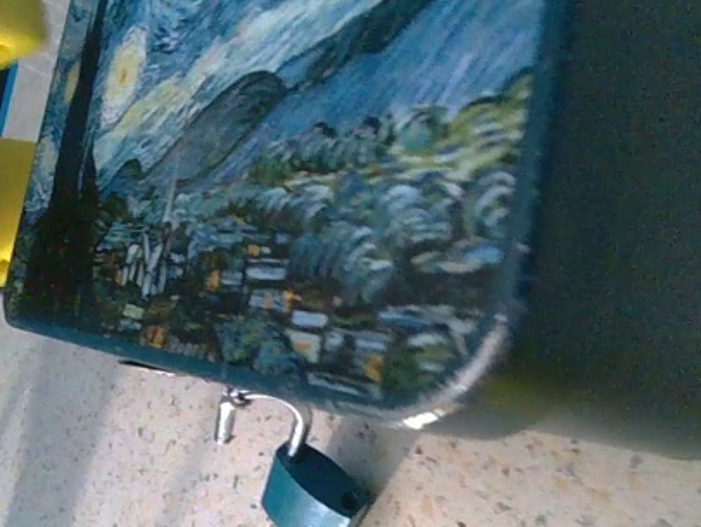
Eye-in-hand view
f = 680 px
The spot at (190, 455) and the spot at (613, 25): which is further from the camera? The spot at (190, 455)
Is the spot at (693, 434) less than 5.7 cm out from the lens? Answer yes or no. No
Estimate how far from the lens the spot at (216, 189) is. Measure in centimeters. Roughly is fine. 11 cm
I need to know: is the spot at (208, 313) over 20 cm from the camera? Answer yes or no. No
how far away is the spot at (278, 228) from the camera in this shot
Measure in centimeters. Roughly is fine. 9 cm
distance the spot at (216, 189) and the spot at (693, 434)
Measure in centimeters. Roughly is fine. 8 cm
